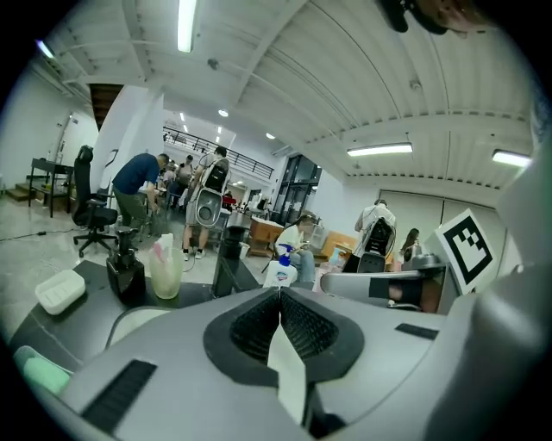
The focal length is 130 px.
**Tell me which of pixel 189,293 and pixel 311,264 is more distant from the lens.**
That's pixel 311,264.

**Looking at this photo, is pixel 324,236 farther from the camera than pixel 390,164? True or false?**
true

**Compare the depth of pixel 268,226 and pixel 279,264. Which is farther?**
Pixel 268,226 is the more distant one.

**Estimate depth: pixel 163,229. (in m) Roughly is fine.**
1.9 meters.

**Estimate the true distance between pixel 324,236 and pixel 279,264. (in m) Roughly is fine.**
4.0 meters

